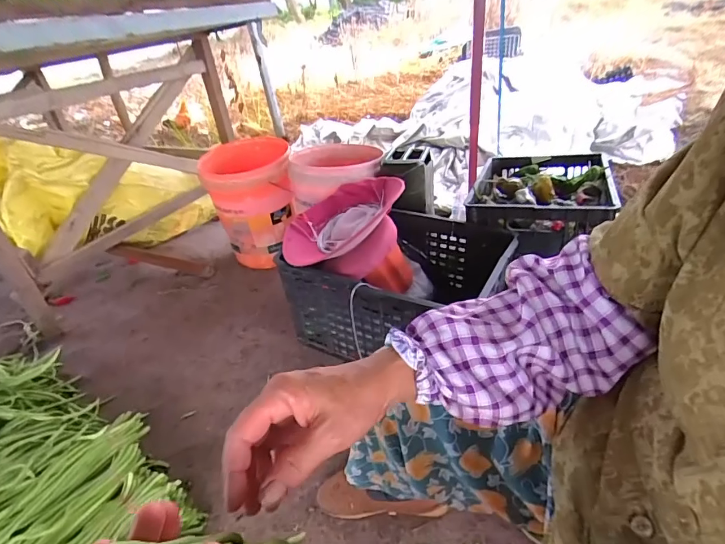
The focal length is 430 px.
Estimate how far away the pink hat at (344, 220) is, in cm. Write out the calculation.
Opposite edges: (283, 235), (397, 235)
Real size ≈ 28.2 cm
Size in the image = 397 - 283 = 114 px
Depth = focal length · real size / size in the image = 430 · 28.2 / 114 = 106.4 cm
